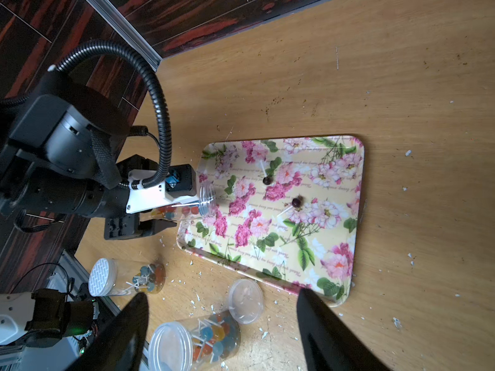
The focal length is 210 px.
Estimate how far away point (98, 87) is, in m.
0.70
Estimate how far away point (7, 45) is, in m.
0.53
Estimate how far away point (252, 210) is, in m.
0.34
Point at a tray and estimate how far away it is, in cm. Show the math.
Position in the image: (287, 257)
Endpoints: (262, 279), (279, 138)
Size in pixels = √((279 − 262)² + (279 − 138)²) = 142 px
True size ≈ 21.1 cm
Distance = focal length × true size / size in pixels = 210 × 21.1 / 142 = 31.2 cm
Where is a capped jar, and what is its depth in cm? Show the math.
Position in the image: (124, 279)
Endpoints: (89, 276), (165, 280)
Size in pixels = √((165 − 89)² + (280 − 276)²) = 76 px
True size ≈ 13.0 cm
Distance = focal length × true size / size in pixels = 210 × 13.0 / 76 = 35.9 cm
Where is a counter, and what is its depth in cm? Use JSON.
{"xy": [400, 96], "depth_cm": 28.1}
